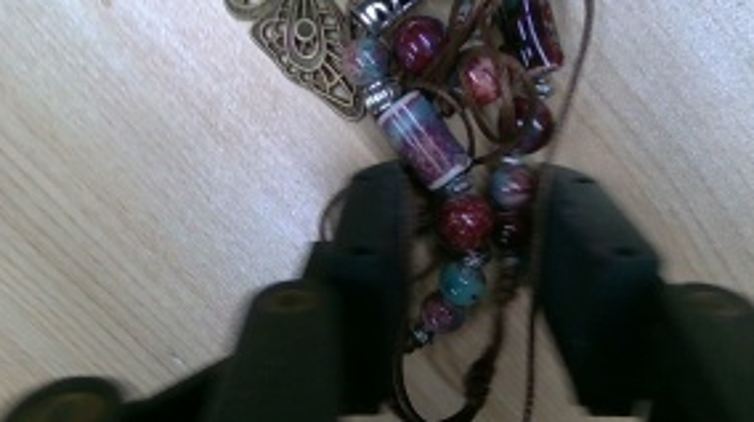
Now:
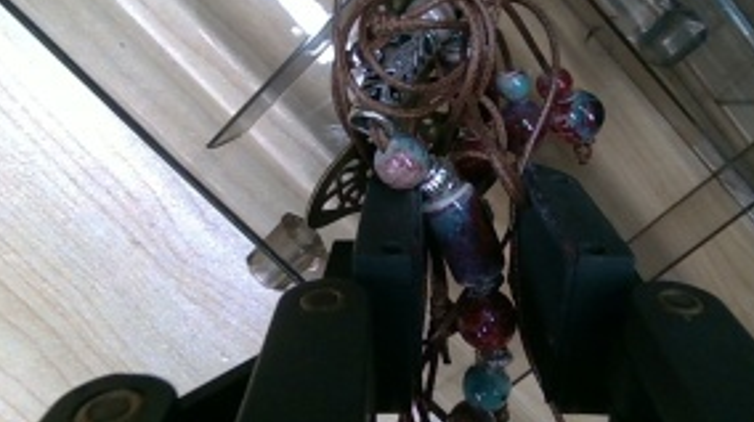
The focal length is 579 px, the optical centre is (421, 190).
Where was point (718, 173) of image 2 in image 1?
out of view
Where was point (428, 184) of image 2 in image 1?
moved
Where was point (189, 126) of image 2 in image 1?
out of view
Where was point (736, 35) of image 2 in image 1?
out of view
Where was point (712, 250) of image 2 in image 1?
out of view
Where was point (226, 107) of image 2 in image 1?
out of view
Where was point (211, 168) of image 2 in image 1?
out of view
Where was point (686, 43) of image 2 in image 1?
out of view
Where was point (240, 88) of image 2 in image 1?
out of view
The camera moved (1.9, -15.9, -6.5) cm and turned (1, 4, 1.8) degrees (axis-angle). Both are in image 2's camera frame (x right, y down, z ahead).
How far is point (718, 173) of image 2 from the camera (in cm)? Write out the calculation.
Match in image 1: out of view, so can't triangulate
Estimated depth ≈ 14.9 cm
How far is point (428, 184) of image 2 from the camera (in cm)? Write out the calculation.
Match in image 1: it moved, so can't triangulate
Estimated depth ≈ 9.3 cm
